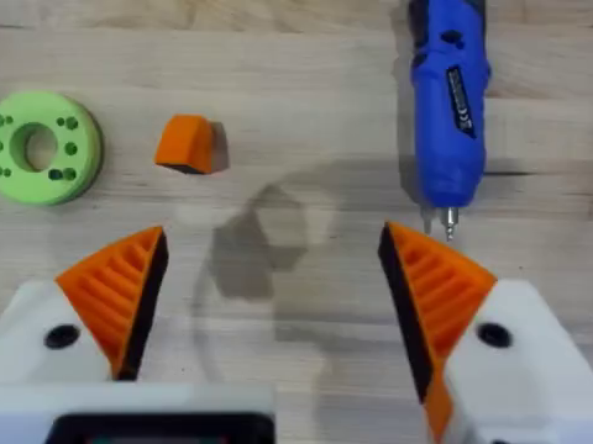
In this picture, how far from the camera is the spot at (566, 239) in inches? Reply in plain English.
It's roughly 14.3 inches from the lens.
How far back from the lens is the blue screwdriver near (446, 85) in inches? Reply in plain English.
Close to 12.4 inches.
Tell me how far into the scene the spot at (302, 146) sits, measured from the camera. Use inches. Reply in plain English.
It's 14.0 inches away.
What is the distance between the spot at (302, 146) and the blue screwdriver near (446, 85), measured point to point in inches? Reply in plain English.
Around 4.4 inches.
